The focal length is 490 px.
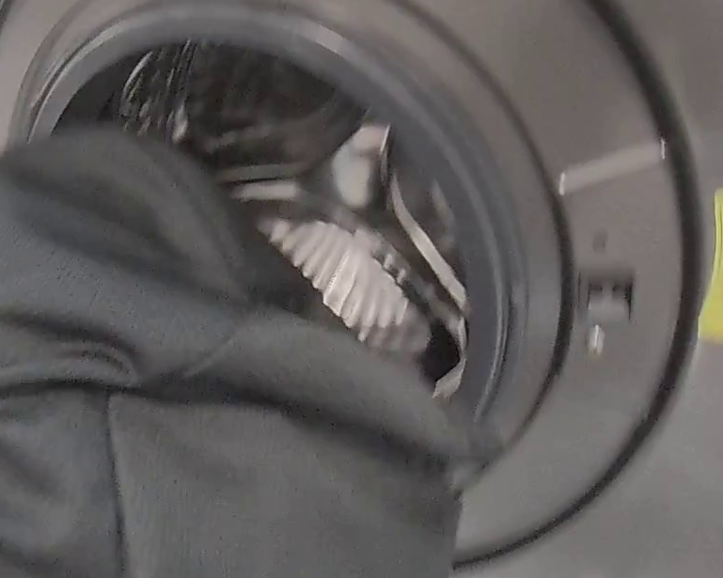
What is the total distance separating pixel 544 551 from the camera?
0.830 ft

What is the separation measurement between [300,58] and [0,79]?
0.200 m

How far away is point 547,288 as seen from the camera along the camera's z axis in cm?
20.4

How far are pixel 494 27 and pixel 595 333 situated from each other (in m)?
0.120

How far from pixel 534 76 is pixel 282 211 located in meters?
0.412

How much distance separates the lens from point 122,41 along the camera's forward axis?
204mm

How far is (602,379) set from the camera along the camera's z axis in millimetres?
209

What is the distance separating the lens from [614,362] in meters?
0.204

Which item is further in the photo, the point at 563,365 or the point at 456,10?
the point at 563,365

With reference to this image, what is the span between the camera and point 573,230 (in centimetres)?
19.2

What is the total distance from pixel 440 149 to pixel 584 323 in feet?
0.292

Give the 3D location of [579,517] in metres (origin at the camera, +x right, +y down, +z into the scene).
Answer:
(0.117, 0.108, 0.237)

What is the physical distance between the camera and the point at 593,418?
0.217 metres

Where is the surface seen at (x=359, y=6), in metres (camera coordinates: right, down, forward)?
(0.005, -0.106, 0.179)

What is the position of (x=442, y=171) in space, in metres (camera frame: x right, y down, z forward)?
(0.032, -0.045, 0.195)

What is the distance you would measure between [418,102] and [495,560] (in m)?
0.243

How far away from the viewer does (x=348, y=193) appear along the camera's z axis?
1.713 feet

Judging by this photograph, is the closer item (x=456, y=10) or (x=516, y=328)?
(x=456, y=10)

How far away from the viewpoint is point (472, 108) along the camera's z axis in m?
0.185

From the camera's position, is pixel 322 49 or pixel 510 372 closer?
pixel 322 49
